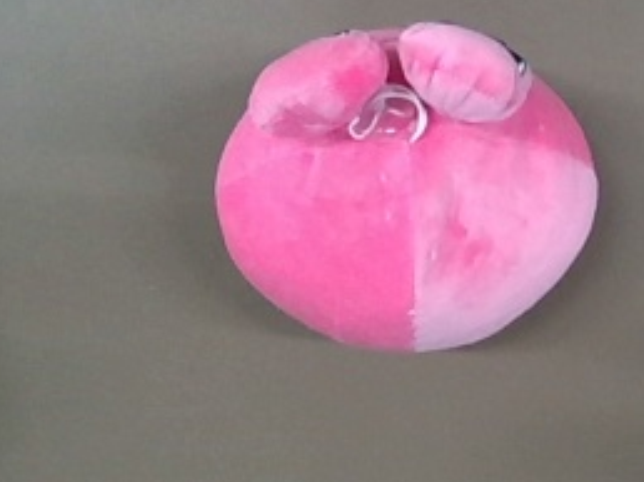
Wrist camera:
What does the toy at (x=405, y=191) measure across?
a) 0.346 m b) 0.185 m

b) 0.185 m

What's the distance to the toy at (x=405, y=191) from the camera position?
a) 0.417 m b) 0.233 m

a) 0.417 m

